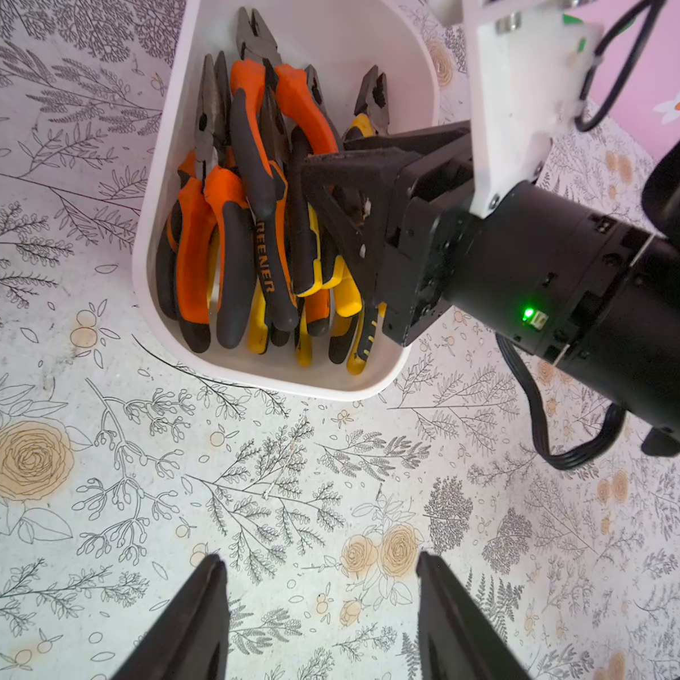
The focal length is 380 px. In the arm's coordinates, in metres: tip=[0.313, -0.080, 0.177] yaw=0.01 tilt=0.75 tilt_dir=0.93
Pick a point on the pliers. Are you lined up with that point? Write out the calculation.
Pliers: pixel (244, 225)
Going straight down, the gripper lands at: (204, 463)
Error right in the picture ≈ 0.003 m
Error up in the picture ≈ 0.120 m
Picture right, in the arm's axes = (cos(yaw), sin(yaw)) = (cos(0.01), sin(0.01)) = (1.000, 0.010)
Picture up, in the arm's axes = (-sin(yaw), cos(yaw)) = (-0.010, 1.000)
Move = error right × picture right + error up × picture up = 0.003 × (1.000, 0.010) + 0.120 × (-0.010, 1.000) = (0.002, 0.120) m
Target = tip + move = (0.313, -0.080) + (0.002, 0.120) = (0.315, 0.040) m
Length of the move = √(0.002² + 0.120²) = 0.120 m
Lined up (within 0.02 m)? 0.120 ≥ 0.02, so no
